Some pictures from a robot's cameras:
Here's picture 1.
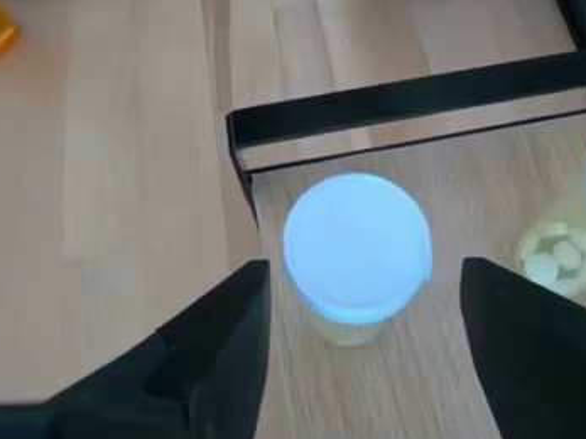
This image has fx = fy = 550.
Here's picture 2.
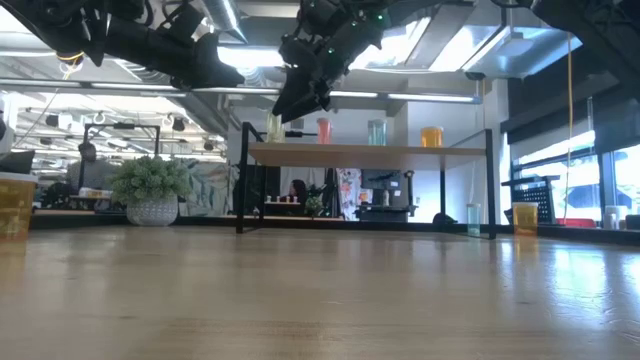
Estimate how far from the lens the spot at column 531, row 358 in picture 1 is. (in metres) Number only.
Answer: 0.077
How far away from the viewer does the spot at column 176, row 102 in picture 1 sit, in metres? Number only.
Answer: 0.349
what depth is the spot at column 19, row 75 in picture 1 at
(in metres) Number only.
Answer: 0.366
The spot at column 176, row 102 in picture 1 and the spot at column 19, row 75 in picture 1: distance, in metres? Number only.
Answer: 0.112
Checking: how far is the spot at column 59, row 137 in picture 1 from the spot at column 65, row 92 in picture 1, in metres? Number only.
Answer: 0.034
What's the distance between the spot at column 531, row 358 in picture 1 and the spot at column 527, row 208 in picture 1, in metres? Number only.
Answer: 0.089
